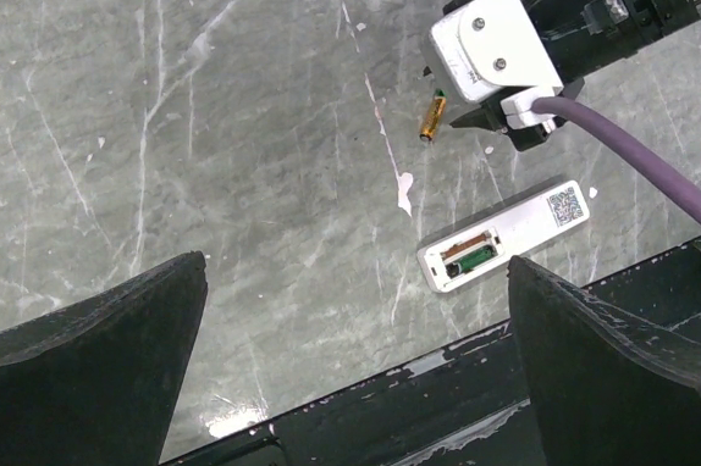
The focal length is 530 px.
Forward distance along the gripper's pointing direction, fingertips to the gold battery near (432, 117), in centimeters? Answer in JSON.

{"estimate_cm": 23.2}

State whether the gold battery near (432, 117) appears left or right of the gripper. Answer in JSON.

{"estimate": "right"}

